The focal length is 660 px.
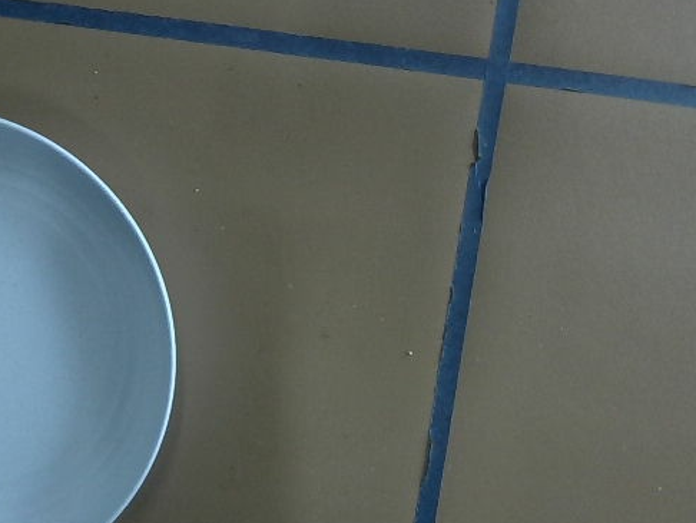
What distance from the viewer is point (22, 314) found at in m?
0.322

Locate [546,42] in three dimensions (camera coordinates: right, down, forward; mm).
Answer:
(94, -104, 316)

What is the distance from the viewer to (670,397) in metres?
0.333

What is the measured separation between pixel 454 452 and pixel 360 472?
4.8cm

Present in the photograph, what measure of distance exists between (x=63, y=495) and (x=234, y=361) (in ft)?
0.349

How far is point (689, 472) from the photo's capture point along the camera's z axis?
0.337 m

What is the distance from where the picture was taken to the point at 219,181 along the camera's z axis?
1.053ft

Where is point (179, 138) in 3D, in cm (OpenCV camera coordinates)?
(-8.3, -6.0, 31.9)

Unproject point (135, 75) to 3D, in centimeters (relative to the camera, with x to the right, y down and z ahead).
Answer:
(-10.4, -9.1, 31.5)

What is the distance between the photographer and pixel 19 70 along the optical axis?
315 mm

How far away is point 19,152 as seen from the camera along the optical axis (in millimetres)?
304

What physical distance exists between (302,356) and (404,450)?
0.069 metres

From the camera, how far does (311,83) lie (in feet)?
1.038

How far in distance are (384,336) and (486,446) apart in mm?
74

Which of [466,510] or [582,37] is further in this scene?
[466,510]

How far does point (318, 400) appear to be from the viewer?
1.090 feet

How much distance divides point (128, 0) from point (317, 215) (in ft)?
0.458

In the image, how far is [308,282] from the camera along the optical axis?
0.326 meters

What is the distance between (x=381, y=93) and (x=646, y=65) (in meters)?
0.125

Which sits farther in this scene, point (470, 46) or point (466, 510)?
point (466, 510)
